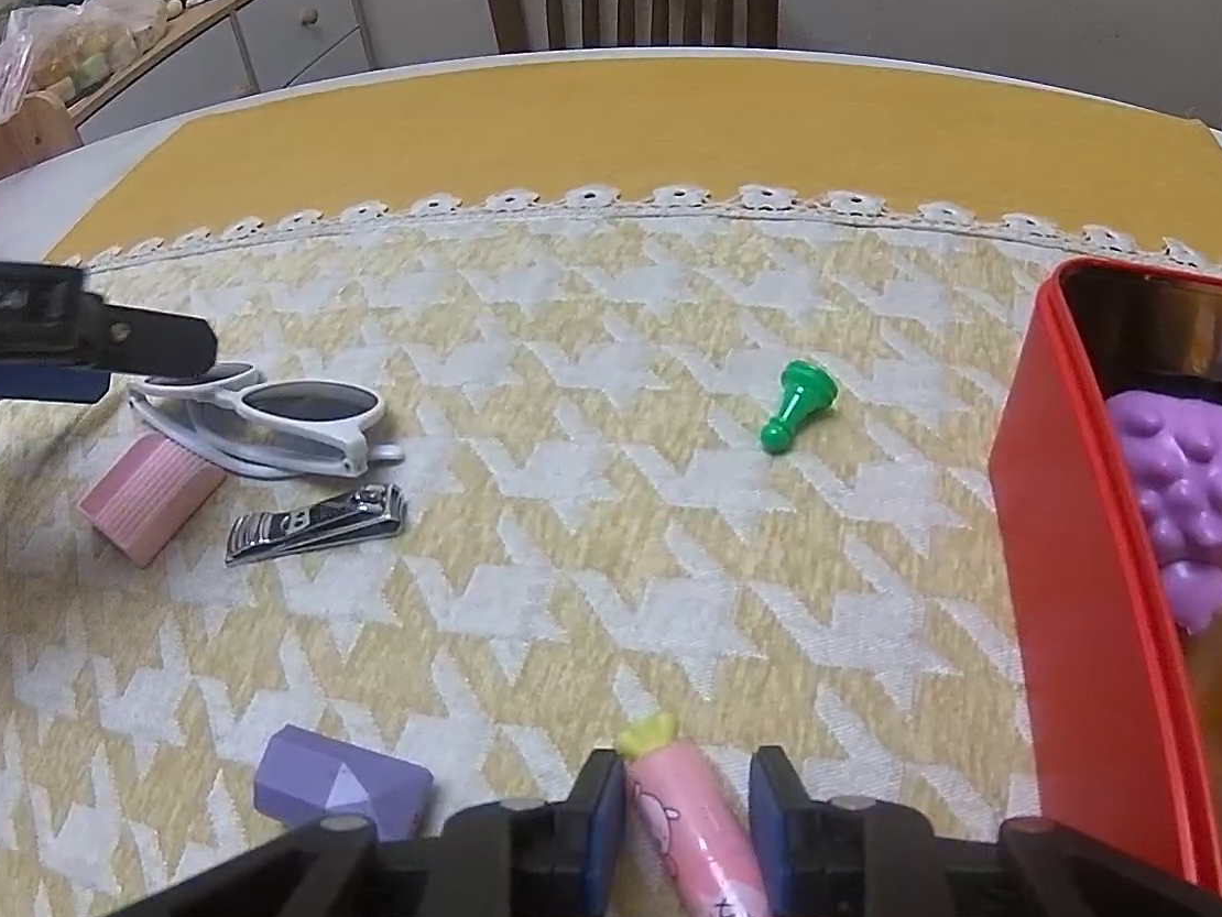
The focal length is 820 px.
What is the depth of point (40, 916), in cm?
15.1
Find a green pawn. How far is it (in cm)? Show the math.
Position in the image: (808, 392)
Opposite edges: (760, 436), (823, 370)
Apparent size = √((823 - 760)² + (436 - 370)²) = 91 px
Actual size ≈ 2.6 cm
Distance = focal length · actual size / apparent size = 820 · 2.6 / 91 = 23.4 cm
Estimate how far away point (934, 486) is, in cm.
21.5
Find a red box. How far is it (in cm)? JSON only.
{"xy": [1121, 744], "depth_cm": 12.4}
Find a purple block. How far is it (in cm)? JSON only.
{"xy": [307, 779], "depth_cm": 15.8}
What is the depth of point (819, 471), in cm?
22.0
